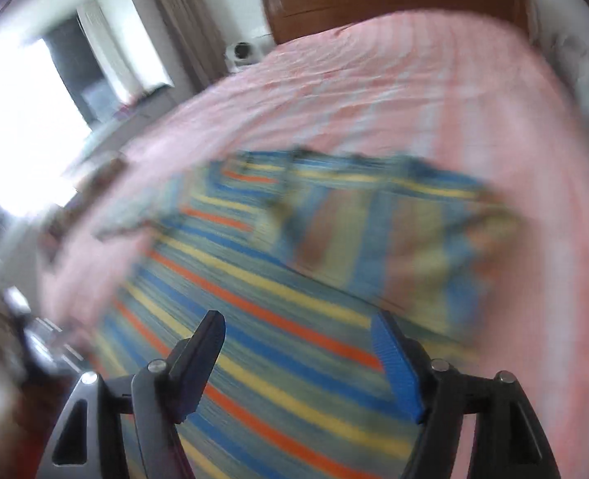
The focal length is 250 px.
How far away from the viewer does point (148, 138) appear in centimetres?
75.3

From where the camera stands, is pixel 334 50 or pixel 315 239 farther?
pixel 334 50

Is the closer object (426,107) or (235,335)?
(235,335)

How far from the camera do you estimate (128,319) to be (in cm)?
23.1

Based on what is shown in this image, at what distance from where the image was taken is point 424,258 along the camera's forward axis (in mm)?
188

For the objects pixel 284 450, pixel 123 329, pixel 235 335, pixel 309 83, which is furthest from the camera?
pixel 309 83

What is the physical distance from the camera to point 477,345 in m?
0.132

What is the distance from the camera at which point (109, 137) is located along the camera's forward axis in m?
1.487

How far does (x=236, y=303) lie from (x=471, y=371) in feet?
0.638

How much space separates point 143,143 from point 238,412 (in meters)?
0.893

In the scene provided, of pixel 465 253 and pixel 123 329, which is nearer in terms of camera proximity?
pixel 465 253

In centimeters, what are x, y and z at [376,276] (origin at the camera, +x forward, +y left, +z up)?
(19.2, -6.5, -2.9)

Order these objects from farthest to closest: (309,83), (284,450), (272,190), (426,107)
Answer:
(309,83), (426,107), (272,190), (284,450)

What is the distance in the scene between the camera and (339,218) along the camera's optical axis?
24.4cm

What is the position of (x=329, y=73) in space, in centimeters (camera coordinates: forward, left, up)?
(66.1, -10.8, 52.1)

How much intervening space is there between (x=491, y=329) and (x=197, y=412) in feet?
0.756

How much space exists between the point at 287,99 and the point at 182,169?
12.01 inches

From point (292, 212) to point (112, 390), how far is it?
0.233m

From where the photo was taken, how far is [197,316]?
21.0 centimetres

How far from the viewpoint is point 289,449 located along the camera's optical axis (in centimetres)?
11.8

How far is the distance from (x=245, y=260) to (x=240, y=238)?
0.033 meters

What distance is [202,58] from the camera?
5.623 ft

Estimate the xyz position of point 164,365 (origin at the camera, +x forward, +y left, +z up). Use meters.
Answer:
(0.066, 0.042, -0.040)
